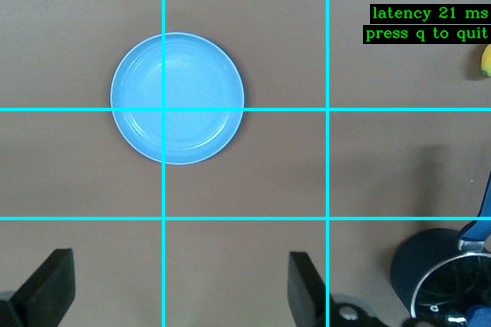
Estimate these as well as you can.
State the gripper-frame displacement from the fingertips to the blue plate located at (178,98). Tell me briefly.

I'd say 31 mm to the left, 58 mm up and 400 mm forward.

